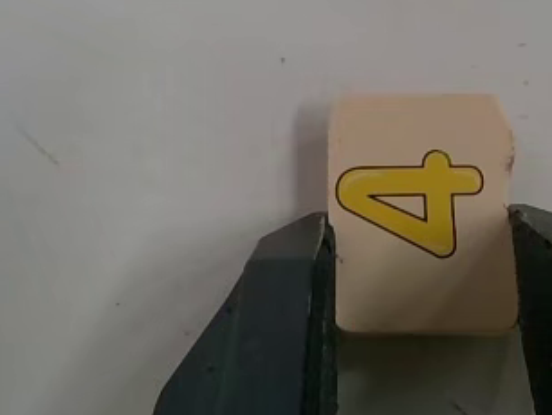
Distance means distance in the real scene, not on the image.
> The spot at <219, 271> is how far from the spot at <311, 114>? Round it.
Roughly 3 cm in a straight line.
> So how far away from us is the spot at <473, 186> in this picture? Round it.
Around 10 cm.
> Please estimate how far the spot at <128, 148> lies from the spot at <255, 112>. Round it.
It comes to 2 cm.
> What is the distance between the camera and the spot at <219, 271>? Round it.
10 cm, roughly.
> Let me know the depth of the spot at <372, 87>. Round it.
That's 11 cm.
> How far away does the spot at <255, 112> sit from the point where this was shot? Round it.
That's 11 cm.
